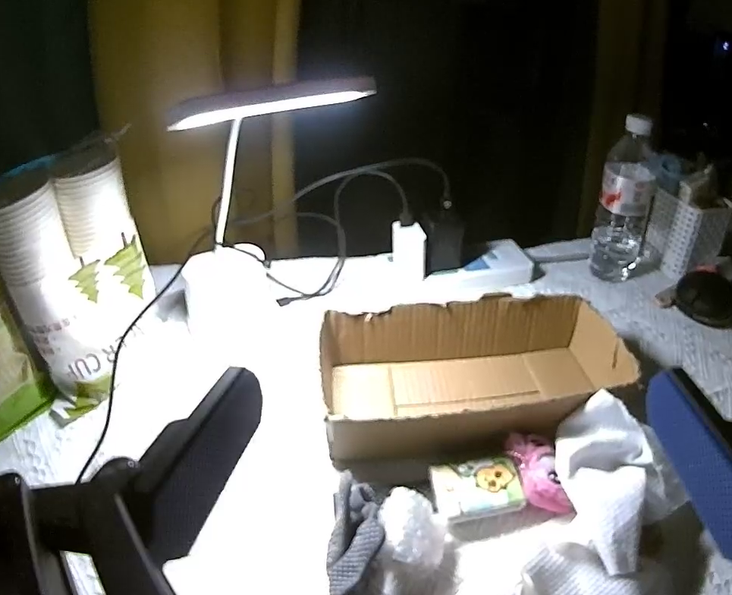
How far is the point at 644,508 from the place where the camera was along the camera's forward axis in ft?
0.830

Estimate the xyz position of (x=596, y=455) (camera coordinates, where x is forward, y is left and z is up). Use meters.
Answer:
(0.301, -0.164, -0.123)

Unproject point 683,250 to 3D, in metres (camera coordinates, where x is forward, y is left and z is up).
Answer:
(0.529, -0.433, 0.055)

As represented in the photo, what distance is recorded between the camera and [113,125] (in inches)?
19.23

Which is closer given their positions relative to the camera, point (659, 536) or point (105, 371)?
point (659, 536)

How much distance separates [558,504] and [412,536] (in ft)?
0.385

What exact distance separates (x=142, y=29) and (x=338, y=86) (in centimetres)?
30.6

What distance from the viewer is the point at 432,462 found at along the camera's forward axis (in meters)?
0.365

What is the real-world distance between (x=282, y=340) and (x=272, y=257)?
287 millimetres

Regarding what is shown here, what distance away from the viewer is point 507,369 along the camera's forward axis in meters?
0.444

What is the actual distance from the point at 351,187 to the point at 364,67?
191 millimetres

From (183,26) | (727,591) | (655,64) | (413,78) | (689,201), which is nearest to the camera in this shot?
(727,591)

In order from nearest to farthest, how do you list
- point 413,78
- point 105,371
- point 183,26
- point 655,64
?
point 105,371 < point 183,26 < point 413,78 < point 655,64

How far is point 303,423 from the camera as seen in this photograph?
0.401 m

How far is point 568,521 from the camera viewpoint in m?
0.307

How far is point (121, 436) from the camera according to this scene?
37.1 centimetres

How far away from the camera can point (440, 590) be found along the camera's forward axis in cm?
27.4

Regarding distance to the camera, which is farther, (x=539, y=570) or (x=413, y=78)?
(x=413, y=78)

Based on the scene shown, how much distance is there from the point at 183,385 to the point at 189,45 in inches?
14.75

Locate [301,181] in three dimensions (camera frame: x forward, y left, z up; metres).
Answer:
(0.697, 0.102, 0.176)

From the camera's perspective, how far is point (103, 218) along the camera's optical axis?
35.7cm

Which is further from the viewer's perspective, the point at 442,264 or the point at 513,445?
the point at 442,264

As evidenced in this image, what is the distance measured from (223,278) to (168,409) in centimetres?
14.4
